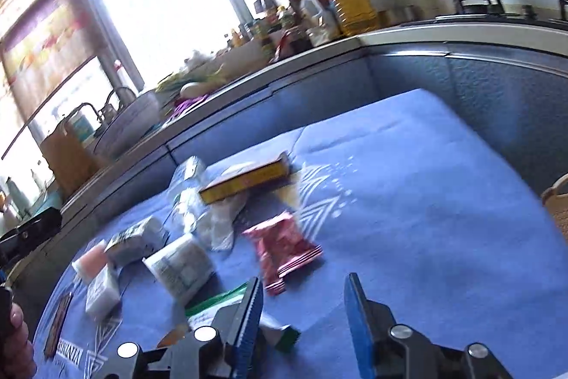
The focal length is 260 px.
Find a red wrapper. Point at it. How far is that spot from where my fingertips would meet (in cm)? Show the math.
Where the fingertips would meet: at (306, 290), depth: about 12.9 cm
Red wrapper: at (284, 252), depth: about 22.8 cm
Forward = object depth - fingertip depth = 22.8 - 12.9 = 9.9 cm
Right of the fingertips: about -1.8 cm
Down from the fingertips: about -0.7 cm
Straight-line distance = sqrt(forward^2 + right^2 + down^2) = sqrt(9.9^2 + (-1.8)^2 + (-0.7)^2) = 10.1 cm
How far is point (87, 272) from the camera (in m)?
0.342
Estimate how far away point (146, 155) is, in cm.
72.7
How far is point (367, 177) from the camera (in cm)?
26.6
